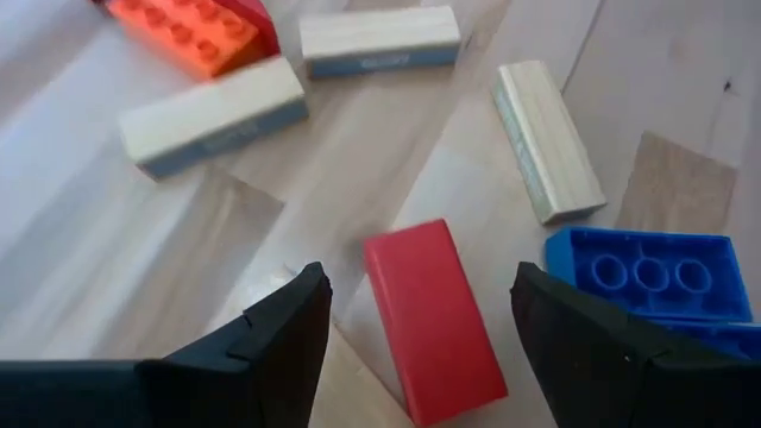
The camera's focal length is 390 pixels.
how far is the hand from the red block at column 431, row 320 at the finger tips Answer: 16 millimeters
